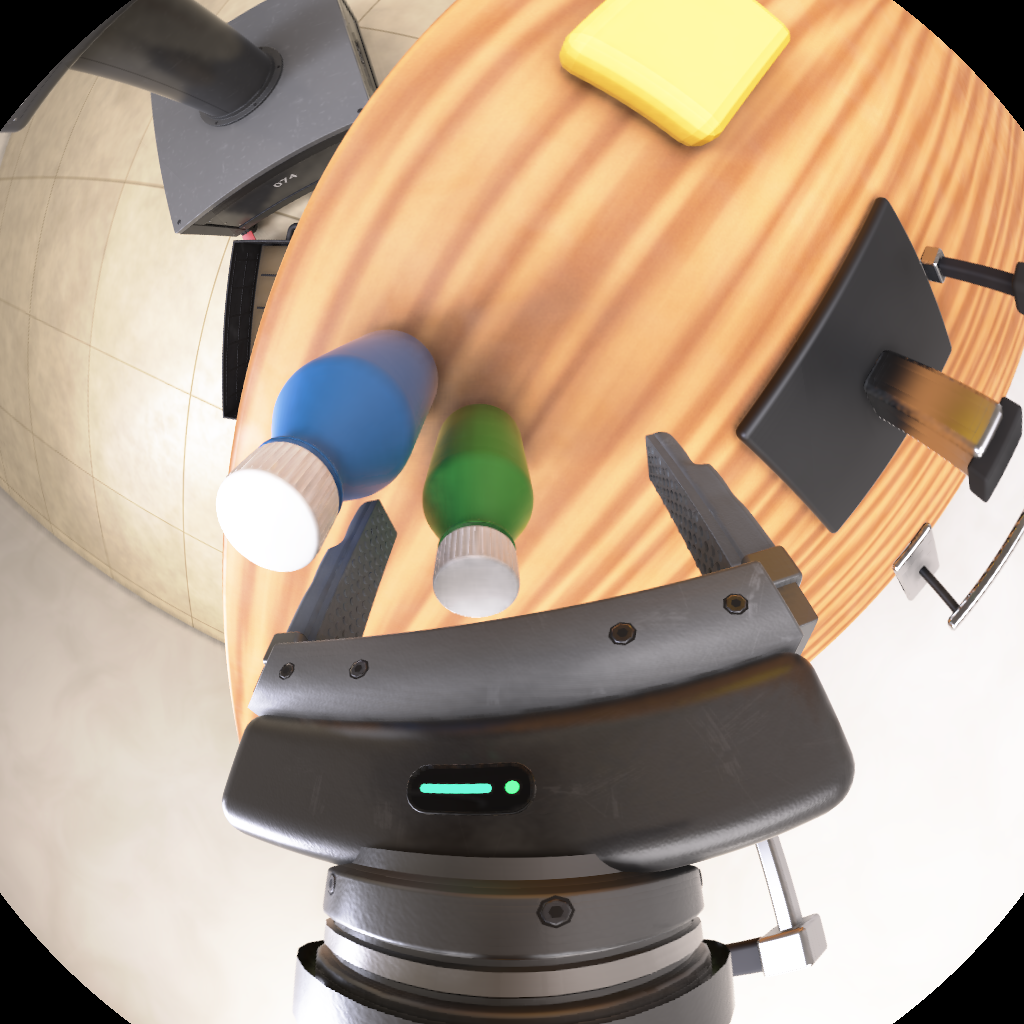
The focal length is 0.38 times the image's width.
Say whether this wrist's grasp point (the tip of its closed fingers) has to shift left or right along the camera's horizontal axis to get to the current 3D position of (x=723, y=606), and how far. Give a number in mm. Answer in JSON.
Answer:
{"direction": "right", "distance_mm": 36}

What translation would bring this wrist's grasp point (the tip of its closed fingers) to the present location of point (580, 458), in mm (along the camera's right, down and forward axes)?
(42, -22, 75)

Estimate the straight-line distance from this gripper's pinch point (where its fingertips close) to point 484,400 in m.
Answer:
0.075

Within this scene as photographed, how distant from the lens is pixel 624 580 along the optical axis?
0.289 meters

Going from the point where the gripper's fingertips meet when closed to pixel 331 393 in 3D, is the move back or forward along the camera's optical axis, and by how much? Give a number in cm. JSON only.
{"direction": "back", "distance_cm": 5.0}

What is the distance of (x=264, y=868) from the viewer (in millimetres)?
823

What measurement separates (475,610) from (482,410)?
4.32 inches

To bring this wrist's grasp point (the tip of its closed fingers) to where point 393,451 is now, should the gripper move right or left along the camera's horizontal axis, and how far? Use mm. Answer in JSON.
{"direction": "left", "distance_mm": 39}

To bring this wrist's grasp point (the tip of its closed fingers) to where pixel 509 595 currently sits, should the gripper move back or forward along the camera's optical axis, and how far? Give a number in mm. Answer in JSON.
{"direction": "back", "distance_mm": 33}

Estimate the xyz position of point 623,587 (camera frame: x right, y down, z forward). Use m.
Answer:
(0.089, 0.060, 0.294)

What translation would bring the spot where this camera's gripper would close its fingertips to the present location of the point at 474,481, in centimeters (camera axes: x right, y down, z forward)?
(-1.4, -0.1, -1.3)

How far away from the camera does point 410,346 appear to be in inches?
6.39

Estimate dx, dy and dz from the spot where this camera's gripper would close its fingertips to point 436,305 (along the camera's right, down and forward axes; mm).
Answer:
(-39, -96, 21)

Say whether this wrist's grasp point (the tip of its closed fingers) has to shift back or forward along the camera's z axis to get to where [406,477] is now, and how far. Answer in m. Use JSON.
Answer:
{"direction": "forward", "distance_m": 0.075}

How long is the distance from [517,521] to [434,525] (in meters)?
0.032

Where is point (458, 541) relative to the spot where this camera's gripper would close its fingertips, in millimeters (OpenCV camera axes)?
(-17, 19, -34)

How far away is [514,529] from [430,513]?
0.111ft

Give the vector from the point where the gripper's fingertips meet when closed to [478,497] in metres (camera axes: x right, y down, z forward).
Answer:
(-0.012, 0.005, -0.016)

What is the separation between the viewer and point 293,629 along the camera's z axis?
101 millimetres

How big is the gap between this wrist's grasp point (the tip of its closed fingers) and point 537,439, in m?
0.076
